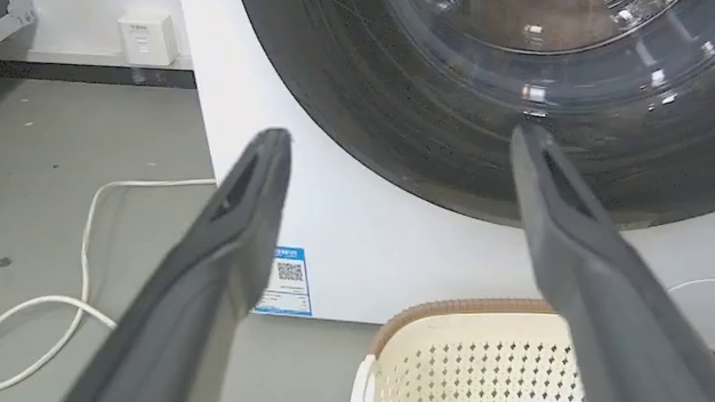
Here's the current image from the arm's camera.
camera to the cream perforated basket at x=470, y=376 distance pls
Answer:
I'd estimate 56.8 cm.
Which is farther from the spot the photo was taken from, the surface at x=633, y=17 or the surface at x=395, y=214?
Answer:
The surface at x=395, y=214 sits farther back.
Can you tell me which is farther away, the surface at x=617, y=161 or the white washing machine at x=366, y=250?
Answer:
The white washing machine at x=366, y=250 is the farther one.
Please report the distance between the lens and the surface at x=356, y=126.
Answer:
Approximately 44.5 cm.
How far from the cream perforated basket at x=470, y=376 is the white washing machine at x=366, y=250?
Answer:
I'd say 15.8 cm.
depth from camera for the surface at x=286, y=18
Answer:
I'd estimate 39.9 cm.
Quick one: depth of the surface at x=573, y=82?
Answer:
The depth is 44.4 cm.
